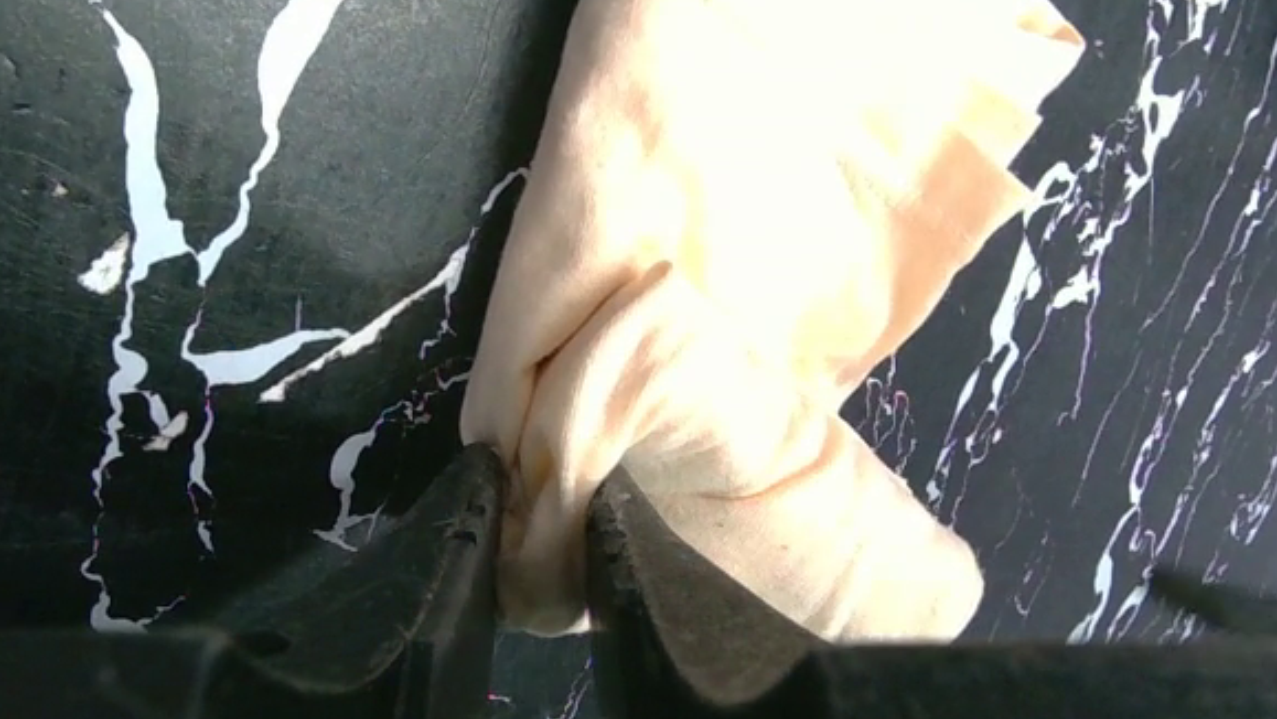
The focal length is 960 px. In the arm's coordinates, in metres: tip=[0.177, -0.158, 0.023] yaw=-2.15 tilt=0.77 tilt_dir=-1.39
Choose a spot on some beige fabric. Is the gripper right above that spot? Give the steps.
Beige fabric: pixel (821, 47)
Going straight down, the gripper lands at: (496, 444)
Error right in the picture ~ 0.055 m
Error up in the picture ~ 0.061 m
Picture right, in the arm's axes = (cos(yaw), sin(yaw)) = (cos(-2.15), sin(-2.15)) = (-0.547, -0.837)
Picture up, in the arm's axes = (-sin(yaw), cos(yaw)) = (0.837, -0.547)
Move = error right * picture right + error up * picture up = 0.055 * (-0.547, -0.837) + 0.061 * (0.837, -0.547) = (0.021, -0.079) m
Goal = tip + move = (0.177, -0.158) + (0.021, -0.079) = (0.198, -0.237) m
Length of the move = sqrt(0.021**2 + (-0.079)**2) = 0.082 m
Lined up (within 0.02 m)? 0.082 >= 0.02, so no
